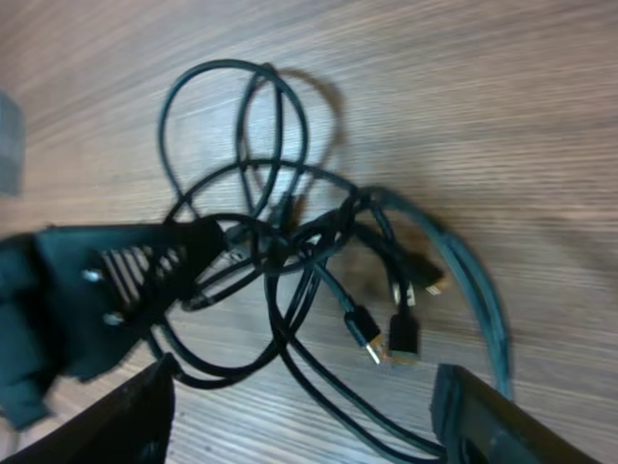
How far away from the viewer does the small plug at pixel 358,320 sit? 26.5 centimeters
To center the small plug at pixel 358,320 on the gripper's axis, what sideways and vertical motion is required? right: 3.0 centimeters, down: 9.0 centimeters
